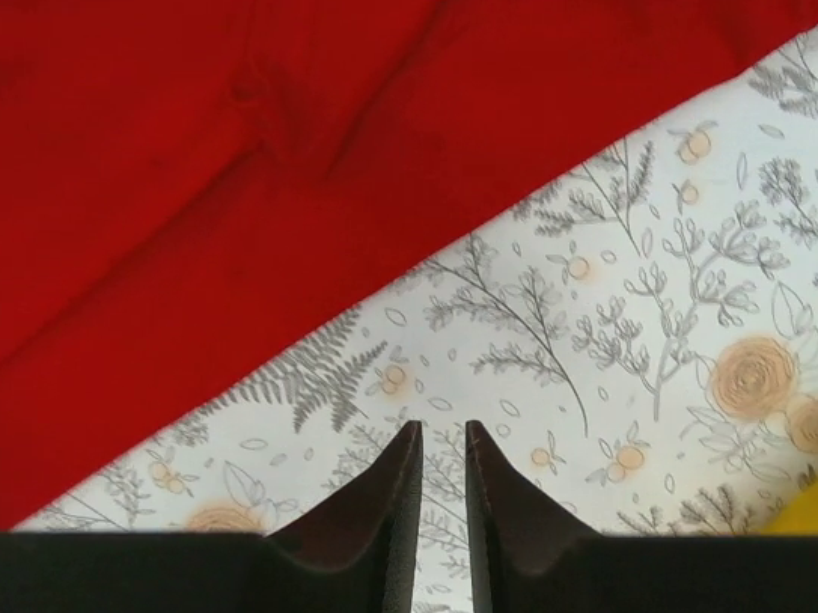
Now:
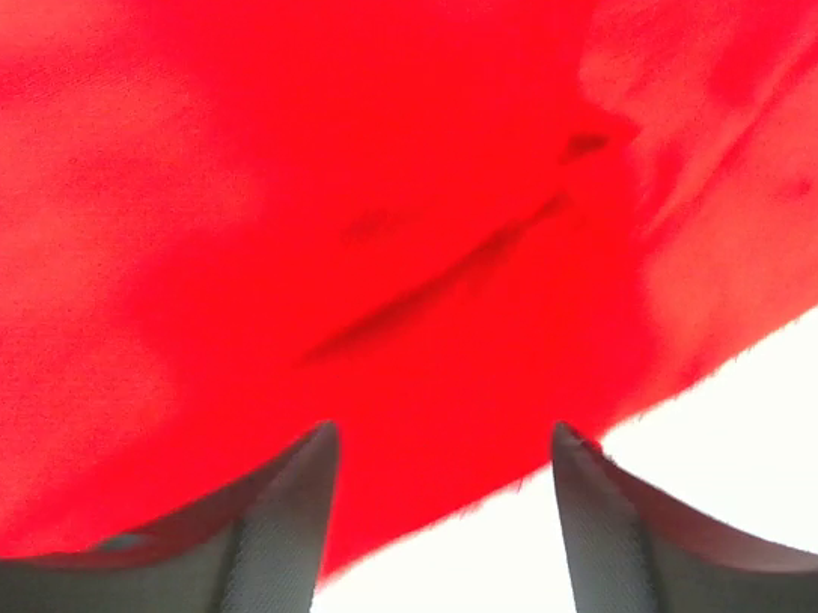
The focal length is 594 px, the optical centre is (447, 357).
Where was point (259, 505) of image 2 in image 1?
on the gripper
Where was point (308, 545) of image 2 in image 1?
on the gripper
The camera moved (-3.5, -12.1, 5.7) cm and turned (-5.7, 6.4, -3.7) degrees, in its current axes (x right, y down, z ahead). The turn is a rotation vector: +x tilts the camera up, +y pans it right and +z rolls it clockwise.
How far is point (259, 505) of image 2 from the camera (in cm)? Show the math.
Same point in image 1: it moves with the camera, so can't triangulate
Estimated depth ≈ 9.0 cm
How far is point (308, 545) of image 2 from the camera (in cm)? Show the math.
Same point in image 1: it moves with the camera, so can't triangulate
Estimated depth ≈ 10.9 cm
